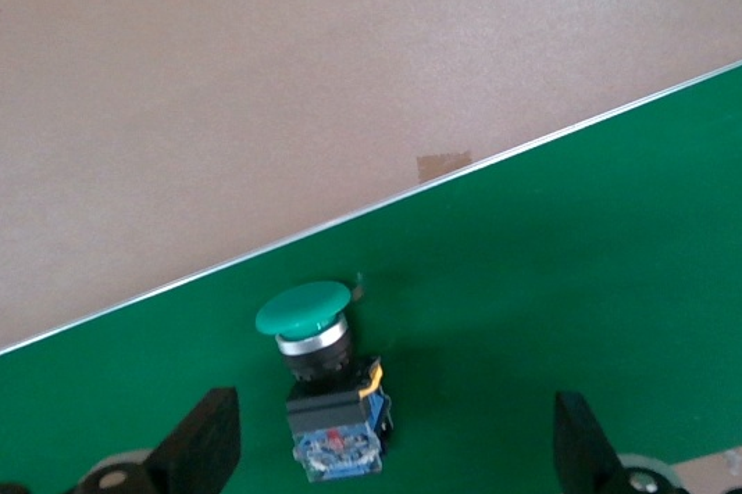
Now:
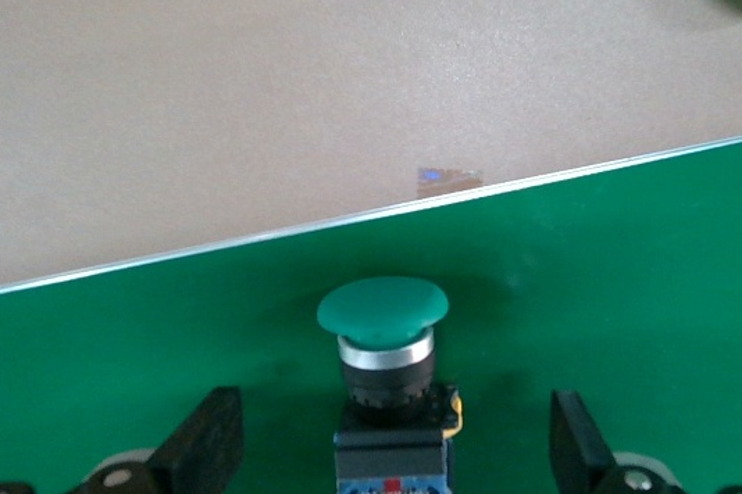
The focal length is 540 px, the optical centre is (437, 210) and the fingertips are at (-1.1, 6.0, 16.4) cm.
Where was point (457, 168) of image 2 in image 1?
[449, 152]
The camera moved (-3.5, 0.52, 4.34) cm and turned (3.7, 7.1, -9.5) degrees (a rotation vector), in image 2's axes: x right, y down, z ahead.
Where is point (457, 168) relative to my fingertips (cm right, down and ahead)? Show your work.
Match in image 1: (449, 152)
Lens distortion: small
Corrected for the turn = (449, 152) rotated by (-3.7, -7.1, 9.5) degrees = (389, 184)
Shift in x = 389 - 457 = -68 px
Pixels from centre = 389 - 437 = -48 px
Depth = (focal length * move right - pixels from centre * move ahead) / shift = (540 * (-3.5) - (-48) * 4.34) / (-68) = (-1890 - (-208.32)) / (-68) = -1681.68 / (-68) = 24.7 cm
Right of the camera = (x - centre x) * depth / focal length = (457 - 437) * 24.7 / 540 = 0.9 cm
Down from the camera = (y - centre y) * depth / focal length = (168 - 210) * 24.7 / 540 = -1.9 cm
From the fingertips = (right, down, depth) - fingertips = (0.9, -1.9, 24.7) - (-1.1, 6.0, 16.4) = (2.0, -7.9, 8.3) cm
Between the fingers? no
